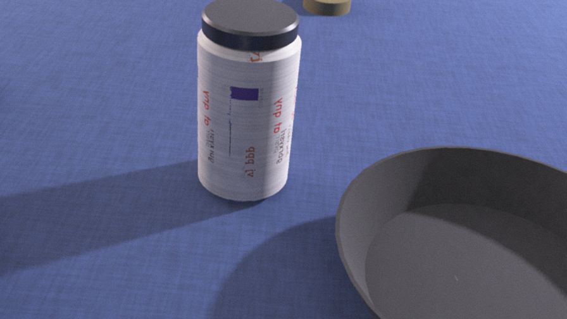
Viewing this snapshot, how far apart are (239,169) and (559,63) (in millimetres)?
505

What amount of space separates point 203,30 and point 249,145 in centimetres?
9.1

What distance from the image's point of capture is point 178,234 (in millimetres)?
453

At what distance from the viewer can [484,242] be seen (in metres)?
0.468

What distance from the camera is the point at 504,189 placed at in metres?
0.501

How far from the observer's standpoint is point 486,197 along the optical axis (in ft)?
1.652

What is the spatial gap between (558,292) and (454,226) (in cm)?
8.9

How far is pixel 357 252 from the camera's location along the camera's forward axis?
429 mm

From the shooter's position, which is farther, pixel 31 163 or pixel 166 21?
pixel 166 21

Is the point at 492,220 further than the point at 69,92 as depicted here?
No

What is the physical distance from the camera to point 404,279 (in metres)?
0.429

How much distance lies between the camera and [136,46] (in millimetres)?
705

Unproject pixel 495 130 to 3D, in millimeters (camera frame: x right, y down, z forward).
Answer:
(218, -30, 615)

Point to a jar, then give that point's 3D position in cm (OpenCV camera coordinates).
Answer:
(246, 96), at (-2.6, -4.5, 42.5)

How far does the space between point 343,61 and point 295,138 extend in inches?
7.27

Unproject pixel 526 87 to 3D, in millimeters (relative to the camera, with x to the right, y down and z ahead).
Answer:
(285, -85, 701)

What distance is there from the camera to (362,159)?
553 mm

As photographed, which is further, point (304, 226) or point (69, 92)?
point (69, 92)
